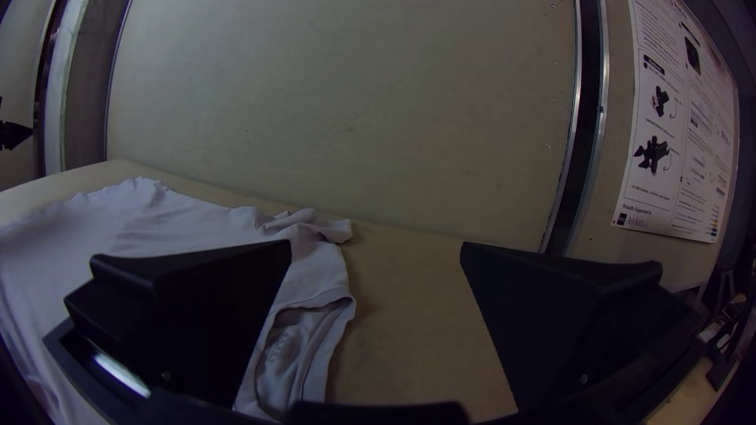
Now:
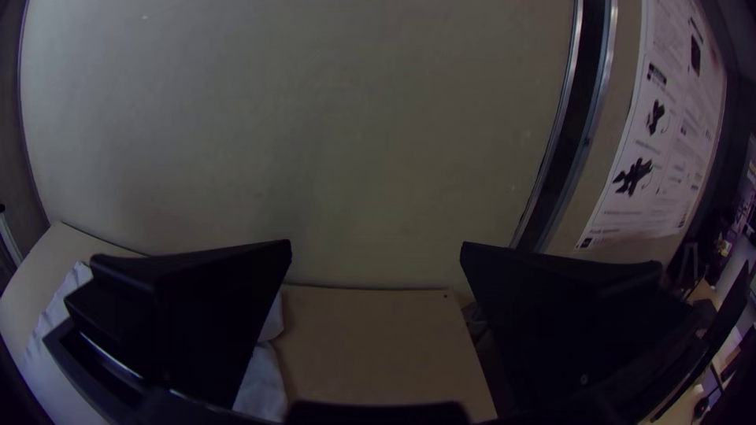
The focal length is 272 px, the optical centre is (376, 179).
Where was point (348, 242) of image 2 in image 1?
[418, 179]
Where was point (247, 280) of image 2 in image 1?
on the gripper
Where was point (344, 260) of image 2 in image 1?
[412, 199]
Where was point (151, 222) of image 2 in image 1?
[236, 154]
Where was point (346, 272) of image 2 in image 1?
[411, 214]
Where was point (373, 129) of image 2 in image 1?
[444, 84]
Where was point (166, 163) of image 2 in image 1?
[274, 99]
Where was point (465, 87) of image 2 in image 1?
[505, 63]
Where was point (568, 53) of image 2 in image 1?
[575, 45]
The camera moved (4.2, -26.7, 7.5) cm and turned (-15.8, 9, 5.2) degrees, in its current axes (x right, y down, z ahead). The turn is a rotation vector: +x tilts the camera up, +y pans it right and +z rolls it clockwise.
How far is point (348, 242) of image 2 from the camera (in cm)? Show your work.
In image 1: (418, 179)
Lens distortion: small
Without the rotation = (418, 179) rotated by (15.8, -9, -5.2) degrees = (372, 100)
Shift in y = 100 - 242 = -142 px
Pixels from centre = 100 - 179 = -79 px
Depth = (focal length × move down - pixels from centre × move ahead) / shift = (272 × (-26.7) - (-79) × 7.5) / (-142) = (-7262.4 - (-592.5)) / (-142) = -6669.9 / (-142) = 47.0 cm
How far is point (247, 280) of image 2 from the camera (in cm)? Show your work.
In image 1: it moves with the camera, so can't triangulate
Depth ≈ 7.2 cm
